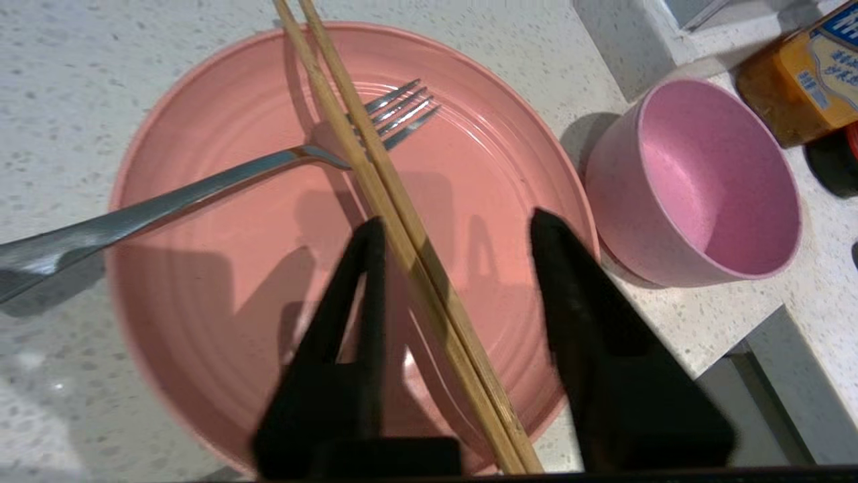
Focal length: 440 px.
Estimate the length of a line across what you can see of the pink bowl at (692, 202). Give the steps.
Real size ≈ 12.1 cm
Edges: (679, 80), (702, 285)
Size in the image = √((702 − 679)² + (285 − 80)²) = 206 px
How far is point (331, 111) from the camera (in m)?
0.207
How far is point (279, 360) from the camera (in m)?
0.180
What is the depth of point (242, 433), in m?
0.160
